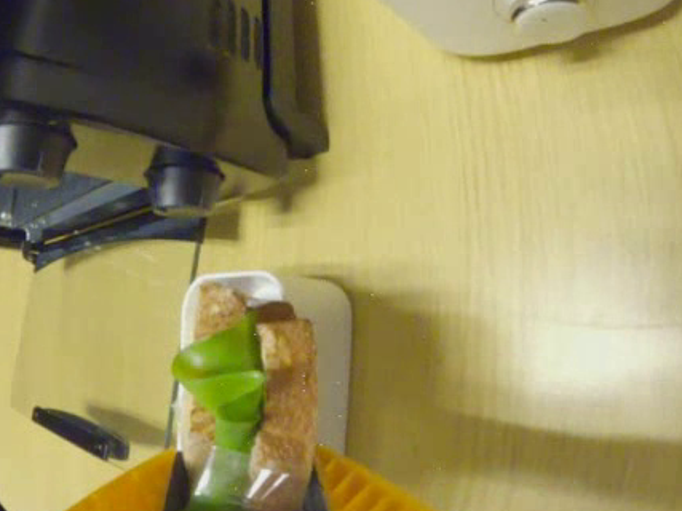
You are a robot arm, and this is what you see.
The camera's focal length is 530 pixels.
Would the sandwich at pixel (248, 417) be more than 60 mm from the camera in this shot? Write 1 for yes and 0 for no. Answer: 1
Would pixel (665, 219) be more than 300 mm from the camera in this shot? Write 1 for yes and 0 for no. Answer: 0
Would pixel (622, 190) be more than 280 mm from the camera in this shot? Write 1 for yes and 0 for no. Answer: 0
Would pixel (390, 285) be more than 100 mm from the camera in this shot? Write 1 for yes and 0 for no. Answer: 1
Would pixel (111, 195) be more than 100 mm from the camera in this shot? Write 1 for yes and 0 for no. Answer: 1
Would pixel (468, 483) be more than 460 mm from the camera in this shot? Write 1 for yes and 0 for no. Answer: 0
